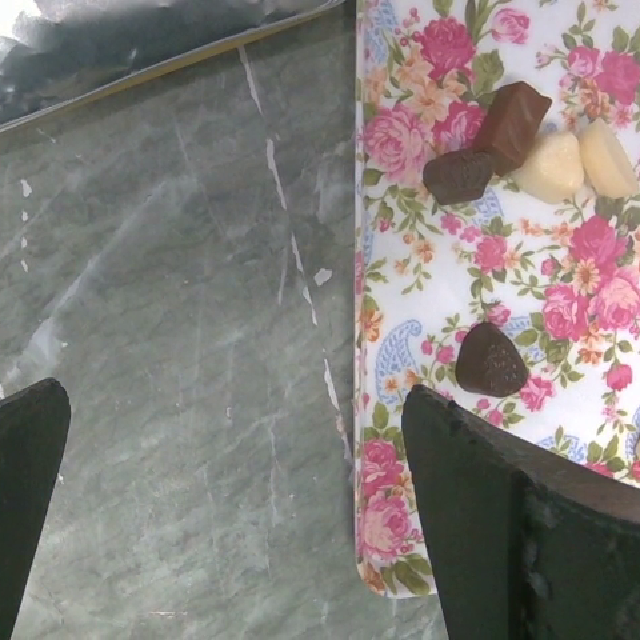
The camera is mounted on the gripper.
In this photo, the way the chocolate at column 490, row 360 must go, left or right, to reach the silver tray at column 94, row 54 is left.
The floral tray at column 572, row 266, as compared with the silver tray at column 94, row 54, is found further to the right in the image.
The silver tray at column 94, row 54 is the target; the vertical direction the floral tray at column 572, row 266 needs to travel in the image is up.
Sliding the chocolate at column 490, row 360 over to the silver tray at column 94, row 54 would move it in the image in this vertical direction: up.
